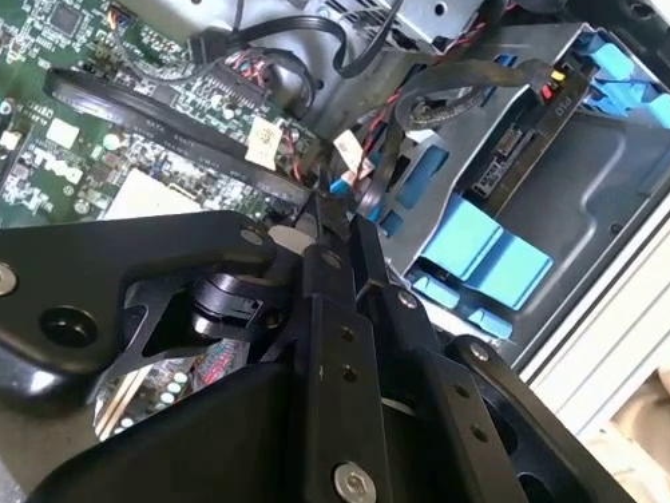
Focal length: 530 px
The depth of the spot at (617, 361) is 47.1 cm.
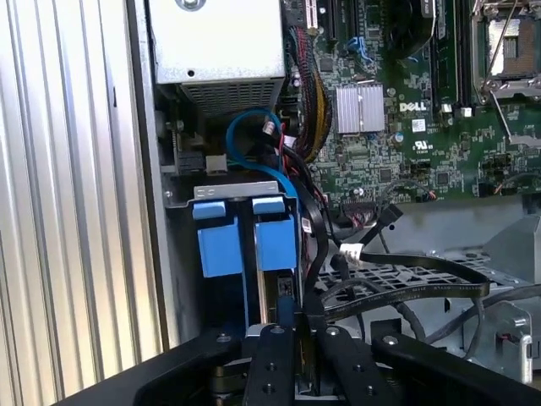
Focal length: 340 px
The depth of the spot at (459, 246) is 34.5 cm.
